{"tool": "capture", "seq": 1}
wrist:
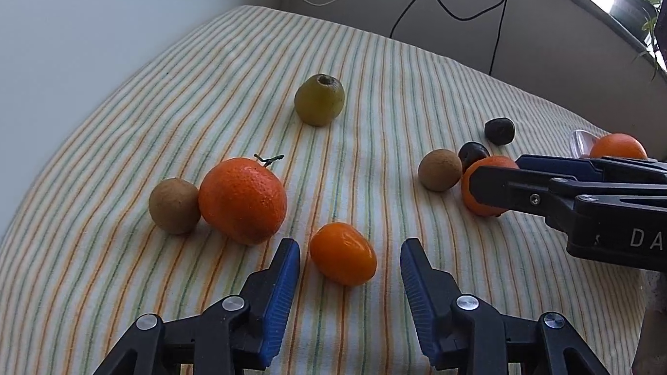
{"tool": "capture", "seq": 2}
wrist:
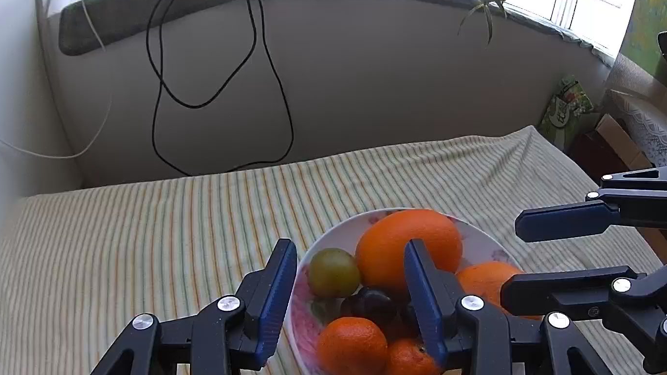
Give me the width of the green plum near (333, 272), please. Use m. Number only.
0.034

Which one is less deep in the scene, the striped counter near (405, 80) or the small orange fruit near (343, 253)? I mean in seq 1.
small orange fruit

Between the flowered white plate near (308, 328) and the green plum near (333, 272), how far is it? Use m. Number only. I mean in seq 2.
0.039

